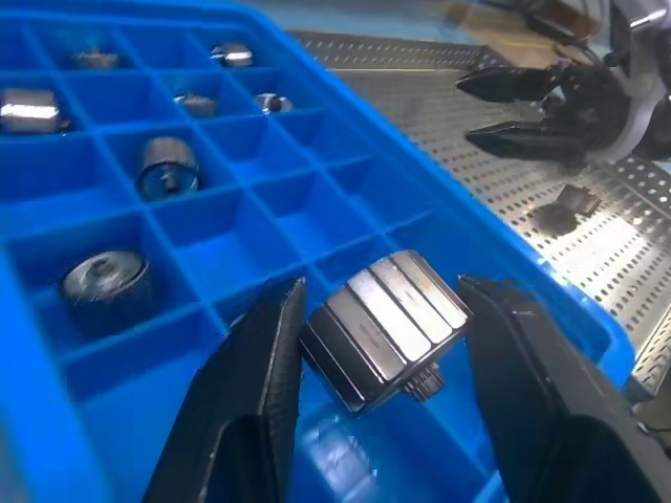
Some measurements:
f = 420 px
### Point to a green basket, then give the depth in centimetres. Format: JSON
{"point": null, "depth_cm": null}

### Locate a roller and estimate the distance from the camera (centimetres). Format: JSON
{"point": [385, 325], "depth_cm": 8.4}

